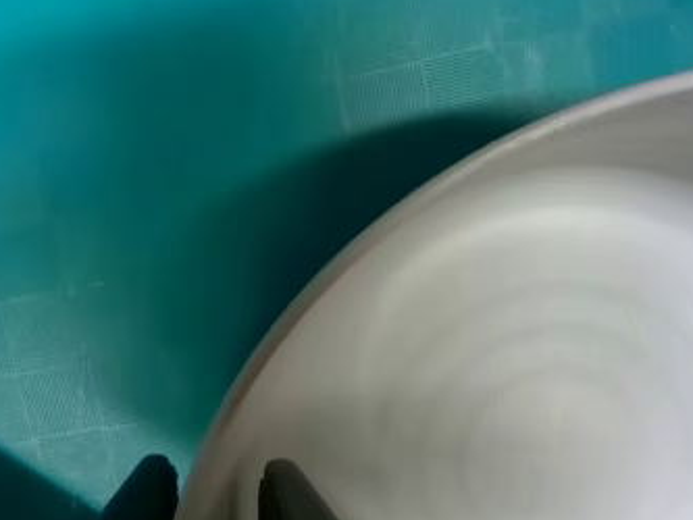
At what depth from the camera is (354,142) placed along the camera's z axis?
11.0 centimetres

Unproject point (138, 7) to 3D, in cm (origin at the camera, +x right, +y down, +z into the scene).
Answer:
(-3.2, -4.0, 10.1)

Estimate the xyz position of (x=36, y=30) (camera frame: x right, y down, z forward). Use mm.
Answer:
(-49, -37, 99)

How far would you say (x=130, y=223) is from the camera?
0.107 meters

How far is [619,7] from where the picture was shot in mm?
112

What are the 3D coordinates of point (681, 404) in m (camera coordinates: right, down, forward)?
(0.052, 0.023, 0.119)

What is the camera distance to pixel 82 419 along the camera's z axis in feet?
0.365

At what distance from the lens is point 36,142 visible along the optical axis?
10.2cm

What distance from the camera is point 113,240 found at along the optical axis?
0.107 meters

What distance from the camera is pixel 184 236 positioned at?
0.108 metres

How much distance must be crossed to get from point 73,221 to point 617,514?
10.1cm

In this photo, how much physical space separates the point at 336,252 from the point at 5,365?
0.196 ft

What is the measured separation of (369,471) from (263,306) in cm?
3.2

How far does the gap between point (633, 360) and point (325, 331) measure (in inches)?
1.92

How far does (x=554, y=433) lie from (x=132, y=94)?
87mm

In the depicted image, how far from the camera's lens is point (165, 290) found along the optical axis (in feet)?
0.359

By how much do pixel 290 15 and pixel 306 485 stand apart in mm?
69

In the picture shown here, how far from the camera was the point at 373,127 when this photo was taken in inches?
4.32
